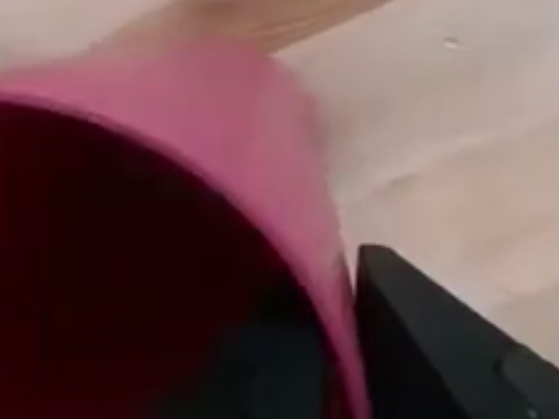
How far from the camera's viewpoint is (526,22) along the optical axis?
0.634 ft

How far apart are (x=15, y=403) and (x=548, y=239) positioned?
14.2 cm

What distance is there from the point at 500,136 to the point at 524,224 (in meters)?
0.025

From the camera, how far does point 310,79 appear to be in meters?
0.199

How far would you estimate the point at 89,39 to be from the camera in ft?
0.650

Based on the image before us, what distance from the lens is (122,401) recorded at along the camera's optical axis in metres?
0.138

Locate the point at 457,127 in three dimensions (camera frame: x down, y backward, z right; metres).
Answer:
(-0.022, -0.202, 0.047)

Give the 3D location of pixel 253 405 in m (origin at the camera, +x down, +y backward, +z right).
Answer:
(0.016, -0.064, -0.002)

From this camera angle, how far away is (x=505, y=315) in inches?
8.49

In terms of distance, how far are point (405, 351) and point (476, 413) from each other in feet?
0.049

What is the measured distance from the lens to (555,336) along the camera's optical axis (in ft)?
0.711

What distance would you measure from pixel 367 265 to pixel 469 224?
11.8cm

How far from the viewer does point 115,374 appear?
0.142 metres

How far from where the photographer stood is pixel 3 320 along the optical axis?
0.139m

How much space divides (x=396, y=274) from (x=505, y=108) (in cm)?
12.0

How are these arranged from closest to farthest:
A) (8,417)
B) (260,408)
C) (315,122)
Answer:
1. (260,408)
2. (8,417)
3. (315,122)

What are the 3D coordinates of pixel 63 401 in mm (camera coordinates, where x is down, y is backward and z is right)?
(33, -135, -37)

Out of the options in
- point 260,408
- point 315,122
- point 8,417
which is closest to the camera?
point 260,408

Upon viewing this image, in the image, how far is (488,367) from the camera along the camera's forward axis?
7.1cm

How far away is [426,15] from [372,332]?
0.412ft

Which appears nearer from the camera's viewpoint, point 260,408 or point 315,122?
point 260,408
